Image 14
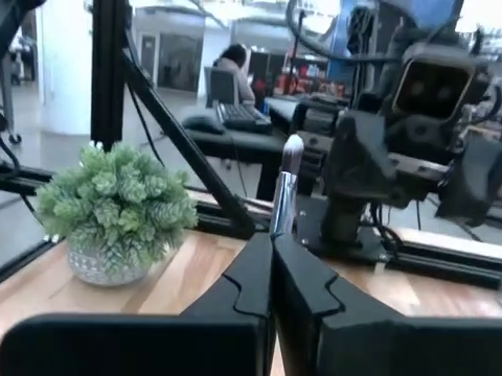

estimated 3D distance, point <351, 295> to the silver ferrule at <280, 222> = 4cm.
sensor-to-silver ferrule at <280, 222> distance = 11cm.
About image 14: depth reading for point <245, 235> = 50cm.
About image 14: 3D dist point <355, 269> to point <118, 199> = 33cm.
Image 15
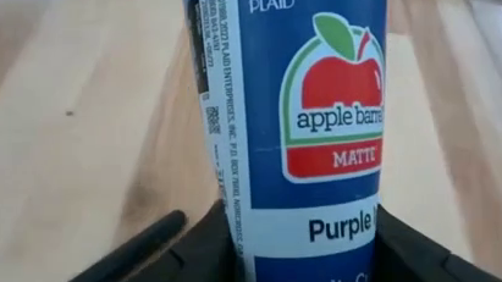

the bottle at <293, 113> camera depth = 7cm.
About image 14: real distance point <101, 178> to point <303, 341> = 27cm.
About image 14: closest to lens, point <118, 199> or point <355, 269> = Point <118, 199>.
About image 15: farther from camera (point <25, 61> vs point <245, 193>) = Point <25, 61>.
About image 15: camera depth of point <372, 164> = 8cm.
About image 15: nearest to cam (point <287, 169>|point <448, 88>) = Point <287, 169>.
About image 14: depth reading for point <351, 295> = 7cm.
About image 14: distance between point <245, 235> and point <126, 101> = 27cm.
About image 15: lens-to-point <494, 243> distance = 20cm.
